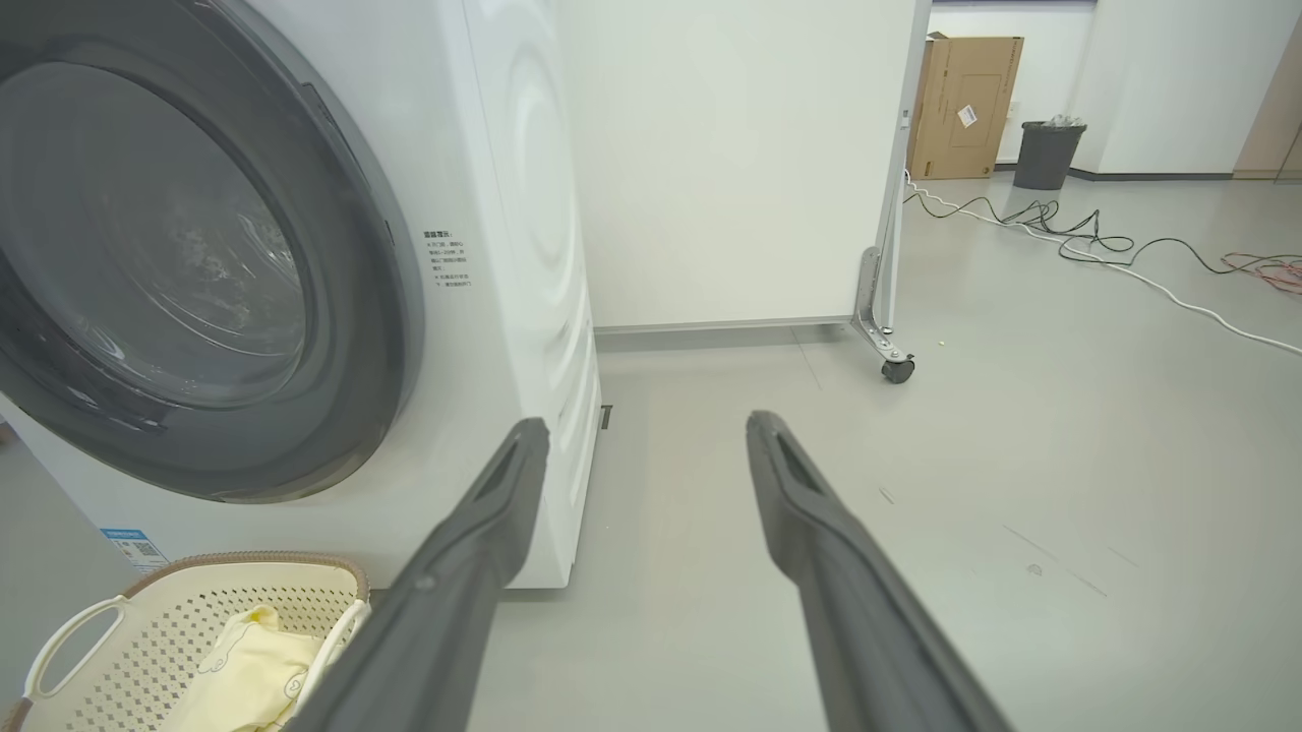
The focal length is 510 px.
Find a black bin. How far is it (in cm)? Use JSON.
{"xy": [1051, 143], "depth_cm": 240.4}
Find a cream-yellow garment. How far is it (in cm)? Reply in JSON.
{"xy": [237, 699], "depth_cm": 45.1}
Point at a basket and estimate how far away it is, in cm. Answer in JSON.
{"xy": [124, 684], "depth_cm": 49.3}
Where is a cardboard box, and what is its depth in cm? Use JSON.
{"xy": [969, 64], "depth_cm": 256.7}
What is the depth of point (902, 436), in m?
0.893
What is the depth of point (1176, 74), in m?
2.322
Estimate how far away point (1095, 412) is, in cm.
91.1
